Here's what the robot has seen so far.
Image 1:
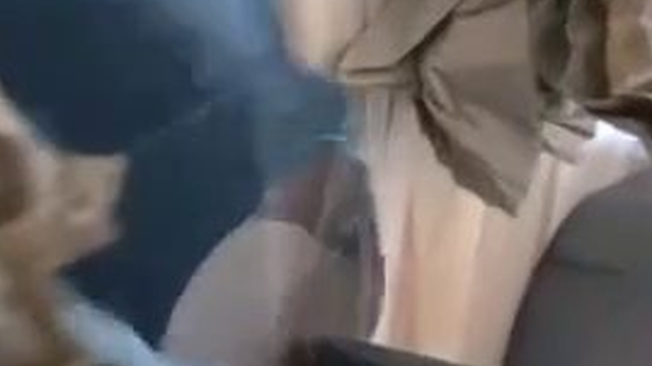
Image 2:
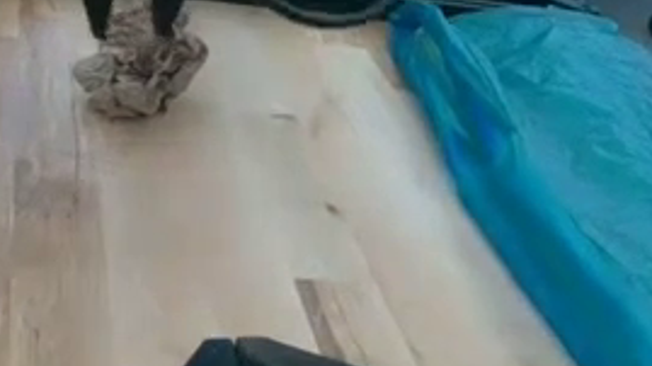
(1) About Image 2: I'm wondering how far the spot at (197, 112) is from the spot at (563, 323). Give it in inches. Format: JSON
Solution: {"result_in": 9.4}
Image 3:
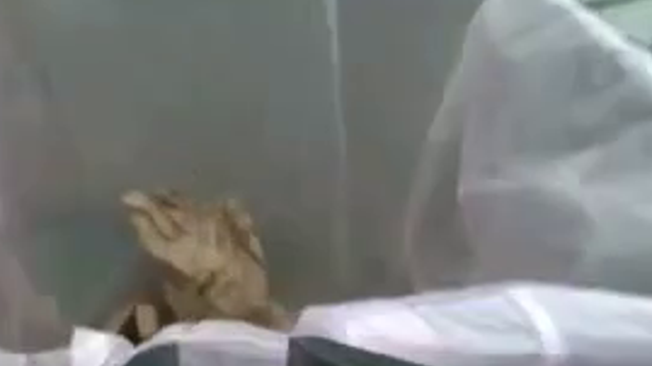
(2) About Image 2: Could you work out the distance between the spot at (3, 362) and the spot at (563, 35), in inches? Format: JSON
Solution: {"result_in": 19.8}
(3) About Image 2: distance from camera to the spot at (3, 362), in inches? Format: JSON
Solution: {"result_in": 11.5}
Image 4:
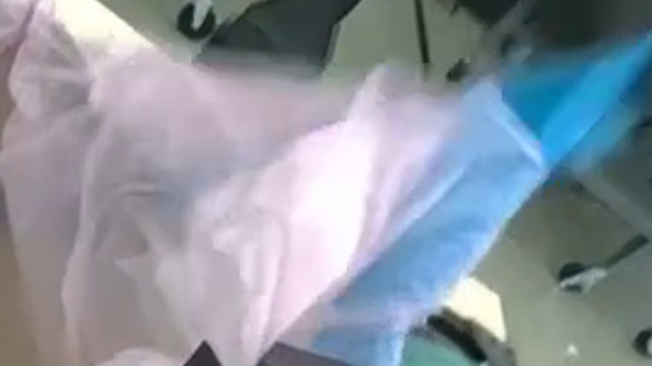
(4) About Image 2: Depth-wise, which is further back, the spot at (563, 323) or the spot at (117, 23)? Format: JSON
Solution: {"result": "spot at (117, 23)"}
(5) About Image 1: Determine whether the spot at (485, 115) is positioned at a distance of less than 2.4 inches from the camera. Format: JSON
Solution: {"result": false}
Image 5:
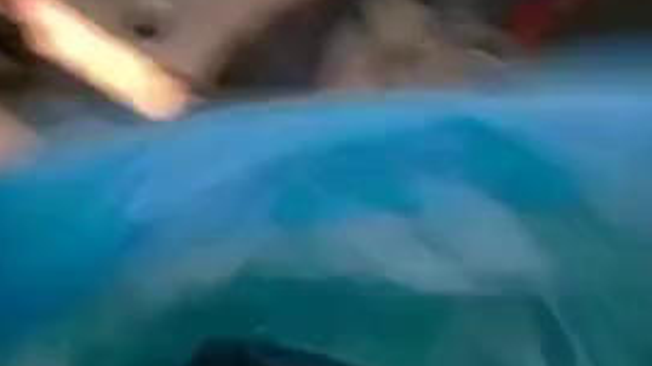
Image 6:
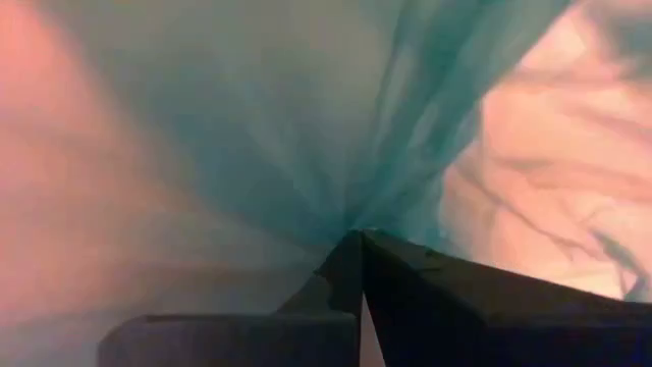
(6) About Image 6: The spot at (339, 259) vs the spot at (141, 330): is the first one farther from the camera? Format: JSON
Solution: {"result": true}
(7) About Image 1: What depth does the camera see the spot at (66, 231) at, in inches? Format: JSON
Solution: {"result_in": 2.9}
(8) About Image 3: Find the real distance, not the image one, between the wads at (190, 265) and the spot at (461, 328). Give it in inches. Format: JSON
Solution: {"result_in": 5.7}
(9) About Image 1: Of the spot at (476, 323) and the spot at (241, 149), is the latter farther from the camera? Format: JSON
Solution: {"result": false}
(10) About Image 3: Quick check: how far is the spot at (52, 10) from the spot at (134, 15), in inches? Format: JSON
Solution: {"result_in": 1.1}
